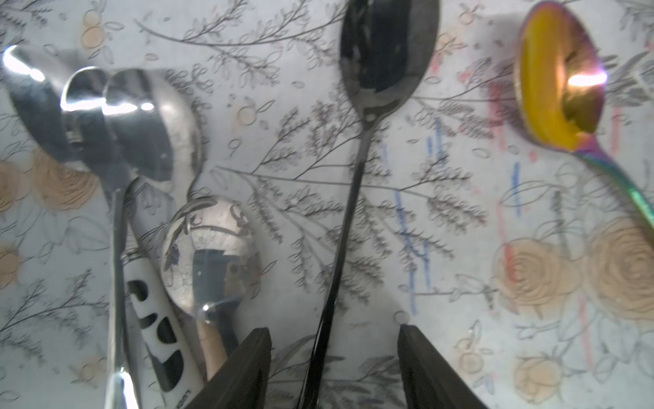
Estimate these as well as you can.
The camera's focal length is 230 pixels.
distance from camera to the polished spoon @ 389,33?
a. 4.7 cm b. 8.6 cm c. 15.9 cm

b. 8.6 cm

Lateral offset, tool tip to the polished spoon @ 389,33?
a. left by 2.2 cm b. right by 2.2 cm

b. right by 2.2 cm

How should the TCP move vertically in its camera image, up or down, to point straight at the polished spoon @ 389,33?
a. down b. up

b. up

